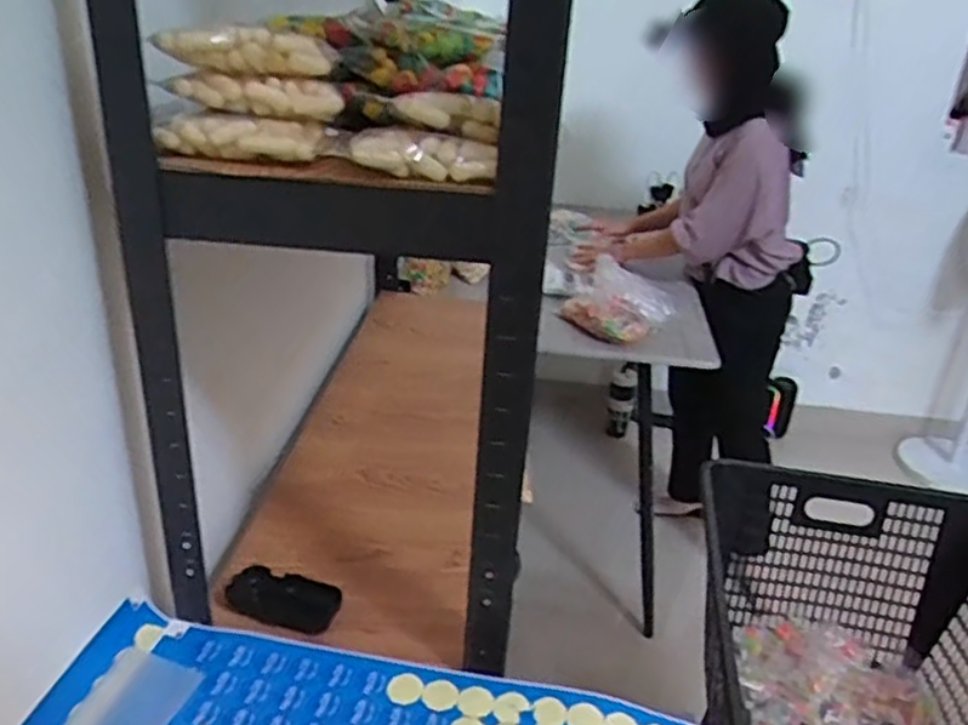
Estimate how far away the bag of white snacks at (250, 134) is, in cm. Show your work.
Edge pixels: (152, 129), (346, 150)
True size ~ 13.5 cm
Size in pixels = sqrt((346 - 152)**2 + (150 - 129)**2) = 195 px
Focal length ~ 800 px
Depth = focal length * true size / size in pixels = 800 * 13.5 / 195 = 55.4 cm
